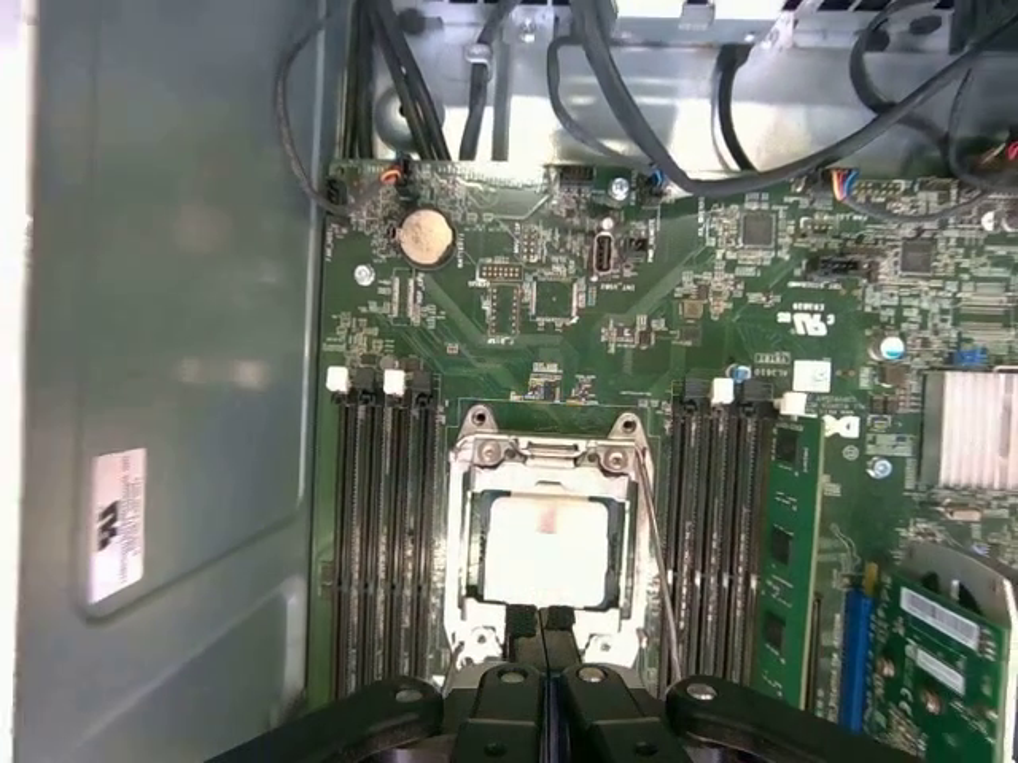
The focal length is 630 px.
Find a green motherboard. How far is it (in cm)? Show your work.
Pixel: (772, 329)
Edge pixels: (661, 687), (674, 198)
Span in the image = √((674 - 661)² + (687 - 198)²) = 489 px
True span ≈ 18.3 cm
Depth = focal length × true span / span in the image = 630 × 18.3 / 489 = 23.6 cm
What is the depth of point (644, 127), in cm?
19.0
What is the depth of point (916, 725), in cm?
19.4
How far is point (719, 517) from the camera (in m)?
0.232
